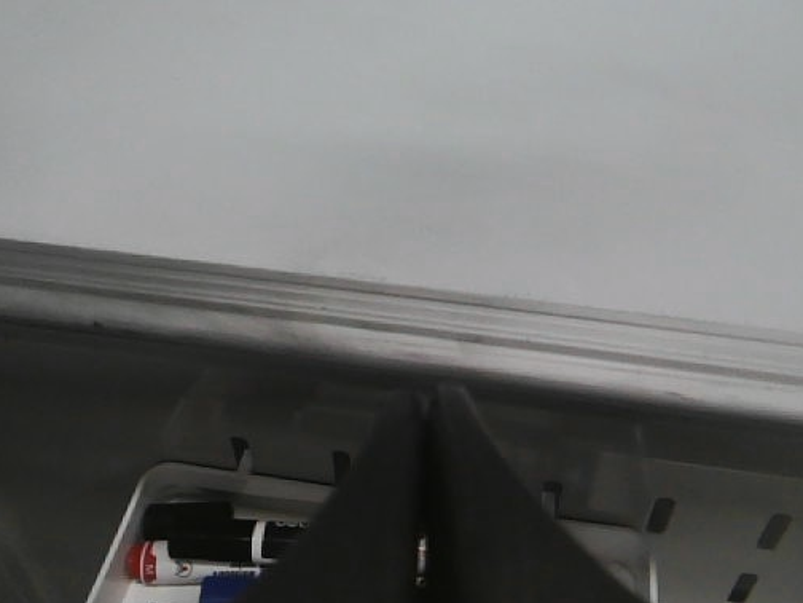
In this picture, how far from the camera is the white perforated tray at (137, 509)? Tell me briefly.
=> About 31.5 centimetres.
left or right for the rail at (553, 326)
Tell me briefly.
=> Right, as far as I can tell.
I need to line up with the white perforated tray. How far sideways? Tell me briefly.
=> Just about 11.6 centimetres left.
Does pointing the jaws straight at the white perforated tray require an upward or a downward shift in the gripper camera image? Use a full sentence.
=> It has to go down to point at the white perforated tray.
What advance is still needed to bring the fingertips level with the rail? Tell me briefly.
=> 7.9 centimetres or so.
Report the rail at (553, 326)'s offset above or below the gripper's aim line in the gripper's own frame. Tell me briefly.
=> Shift 2.0 centimetres down.
